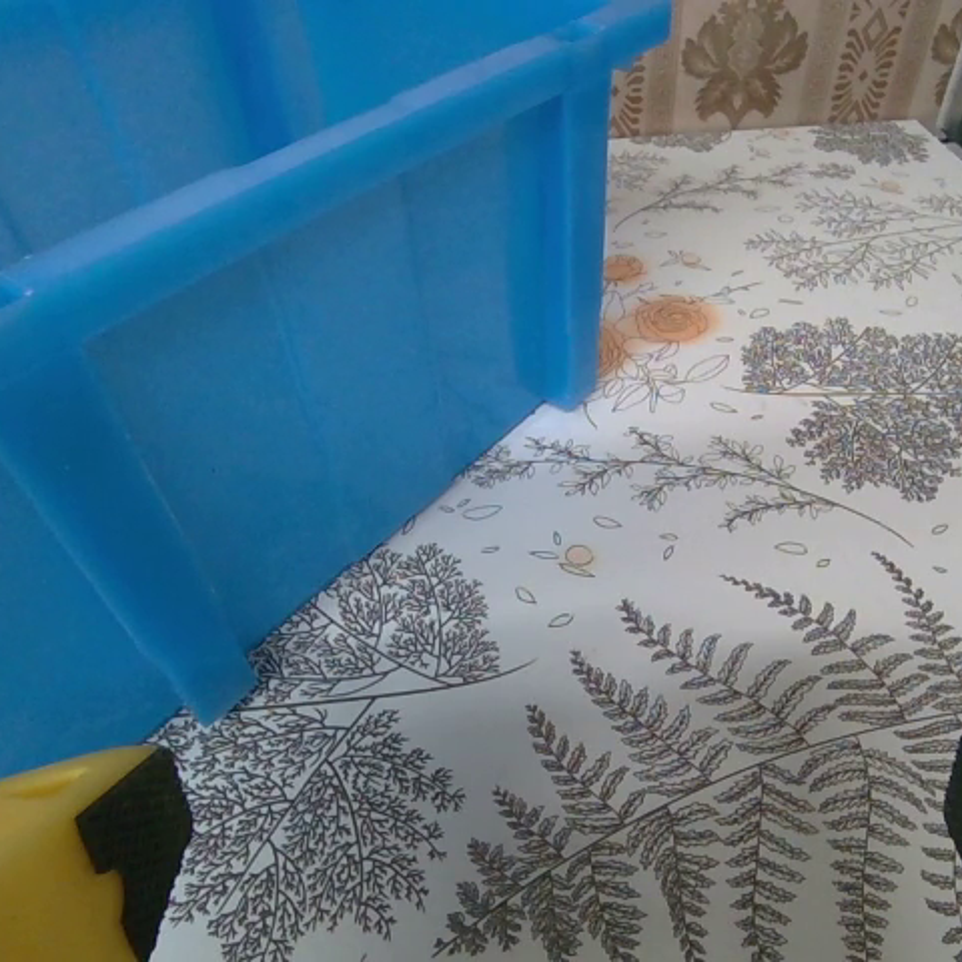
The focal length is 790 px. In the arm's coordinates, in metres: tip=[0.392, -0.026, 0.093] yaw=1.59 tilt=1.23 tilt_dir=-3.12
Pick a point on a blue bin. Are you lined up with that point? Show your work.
Blue bin: pixel (255, 259)
Spot straight below the gripper: (573, 959)
Error right in the picture ≈ -0.052 m
Error up in the picture ≈ 0.083 m
Picture right, in the arm's axes = (cos(yaw), sin(yaw)) = (cos(1.59), sin(1.59)) = (-0.019, 1.000)
Picture up, in the arm's axes = (-sin(yaw), cos(yaw)) = (-1.000, -0.019)
Move = error right · picture right + error up · picture up = -0.052 · (-0.019, 1.000) + 0.083 · (-1.000, -0.019) = (-0.082, -0.054) m
Target = tip + move = (0.392, -0.026) + (-0.082, -0.054) = (0.310, -0.080) m
Length of the move = √((-0.082)² + (-0.054)²) = 0.098 m
Lined up (within 0.02 m)? 0.098 ≥ 0.02, so no
